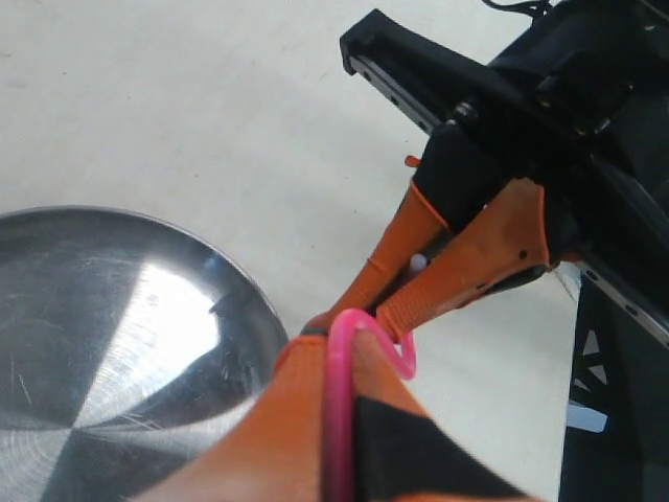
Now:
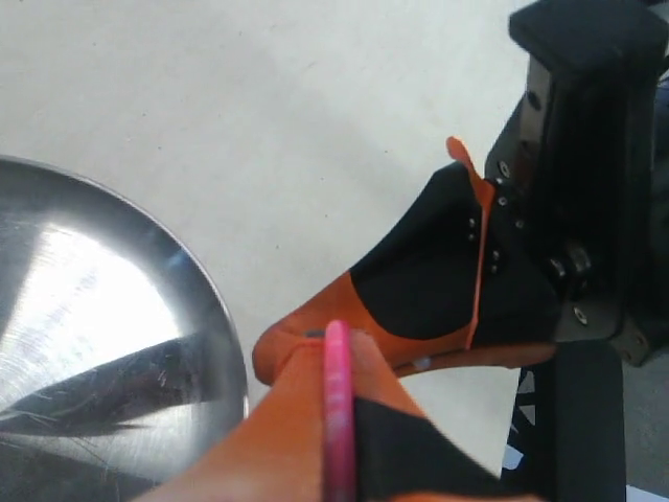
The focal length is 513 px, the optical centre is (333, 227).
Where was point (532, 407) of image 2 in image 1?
[600, 367]
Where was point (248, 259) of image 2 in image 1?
[286, 261]
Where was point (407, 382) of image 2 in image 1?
[454, 353]
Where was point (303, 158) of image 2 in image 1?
[326, 162]
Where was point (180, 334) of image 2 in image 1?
[234, 332]
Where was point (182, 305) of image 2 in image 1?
[233, 309]
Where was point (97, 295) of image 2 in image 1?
[161, 309]
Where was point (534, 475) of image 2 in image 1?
[619, 436]
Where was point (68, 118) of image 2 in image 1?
[117, 165]
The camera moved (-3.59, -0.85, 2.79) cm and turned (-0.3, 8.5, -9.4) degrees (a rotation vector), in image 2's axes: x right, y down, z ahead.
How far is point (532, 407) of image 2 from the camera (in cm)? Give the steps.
In image 1: (600, 367)
Lens distortion: small
Without the rotation = (600, 367) rotated by (0.3, -8.5, 9.4) degrees = (486, 389)
Disparity in x = 486 - 532 = -46 px
Pixels from centre = 486 - 333 = 153 px
Depth = (focal length × move right - pixels from centre × move ahead) / disparity = (513 × (-3.59) - 153 × 2.79) / (-46) = (-1841.67 - 426.87) / (-46) = -2268.54 / (-46) = 49.3 cm
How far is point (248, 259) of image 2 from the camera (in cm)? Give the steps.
In image 1: (286, 261)
Lens distortion: small
Without the rotation = (286, 261) rotated by (0.3, -8.5, 9.4) degrees = (203, 244)
Disparity in x = 203 - 248 = -45 px
Pixels from centre = 203 - 333 = -130 px
Depth = (focal length × move right - pixels from centre × move ahead) / disparity = (513 × (-3.59) - (-130) × 2.79) / (-45) = (-1841.67 - (-362.7)) / (-45) = -1478.97 / (-45) = 32.9 cm
